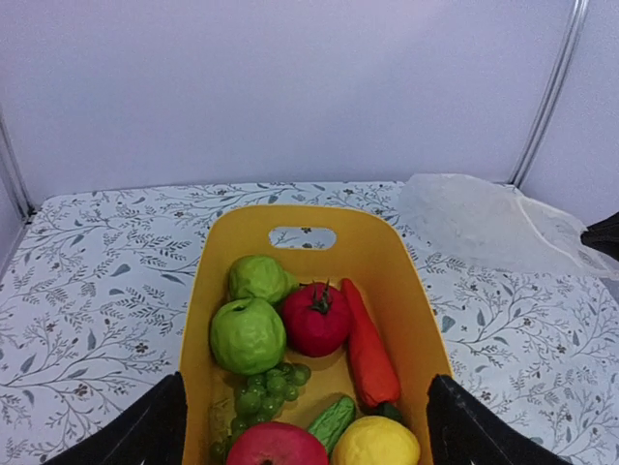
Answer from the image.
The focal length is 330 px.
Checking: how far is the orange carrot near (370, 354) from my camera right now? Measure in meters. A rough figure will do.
0.32
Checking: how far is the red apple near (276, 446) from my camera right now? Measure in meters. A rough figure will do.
0.19
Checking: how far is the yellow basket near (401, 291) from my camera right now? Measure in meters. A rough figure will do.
0.33
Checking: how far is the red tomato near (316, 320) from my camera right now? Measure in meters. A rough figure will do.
0.32
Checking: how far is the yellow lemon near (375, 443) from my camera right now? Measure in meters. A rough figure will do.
0.22
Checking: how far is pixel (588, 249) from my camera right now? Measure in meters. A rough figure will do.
0.25
